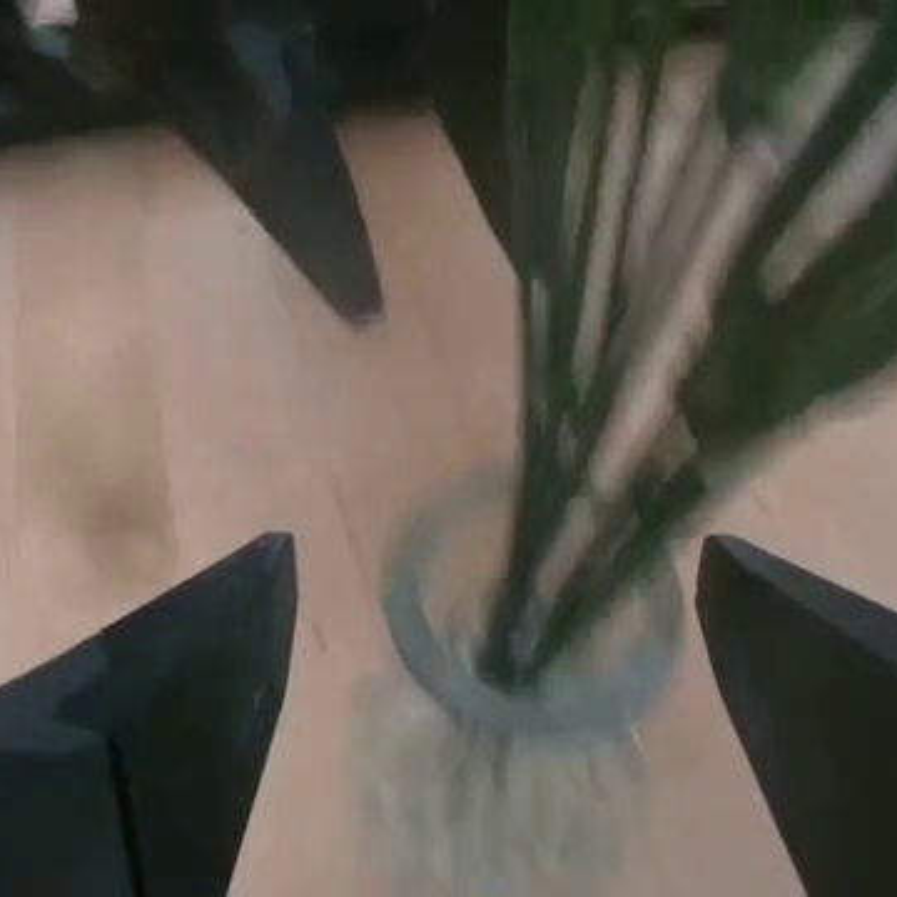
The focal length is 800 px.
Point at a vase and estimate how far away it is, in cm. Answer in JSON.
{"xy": [499, 771], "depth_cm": 17.7}
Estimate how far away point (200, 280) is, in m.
0.264
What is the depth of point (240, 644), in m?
0.081
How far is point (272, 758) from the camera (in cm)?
17.9
